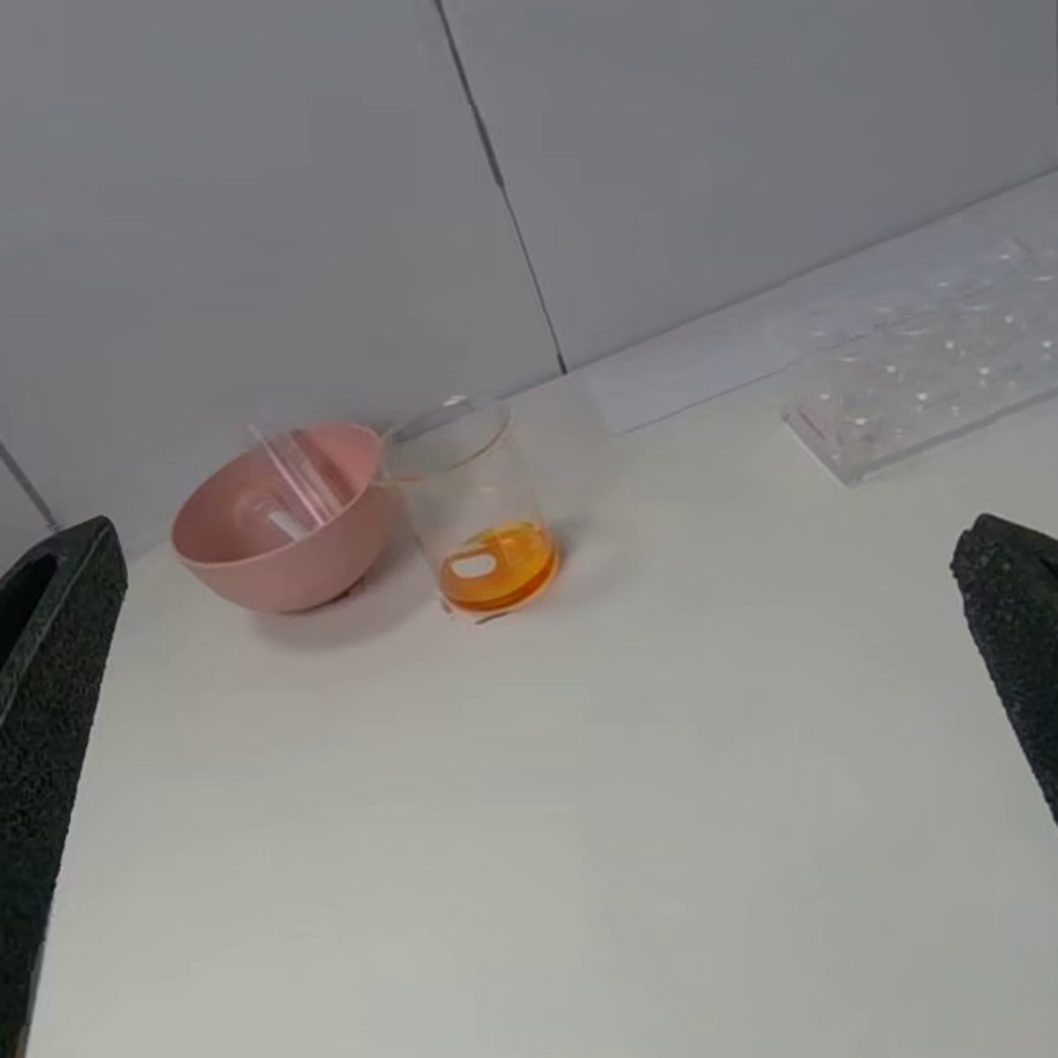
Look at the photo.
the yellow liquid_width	71 mm.
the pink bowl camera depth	630 mm.
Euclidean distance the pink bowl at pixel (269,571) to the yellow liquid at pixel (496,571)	136 mm.
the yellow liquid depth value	602 mm.
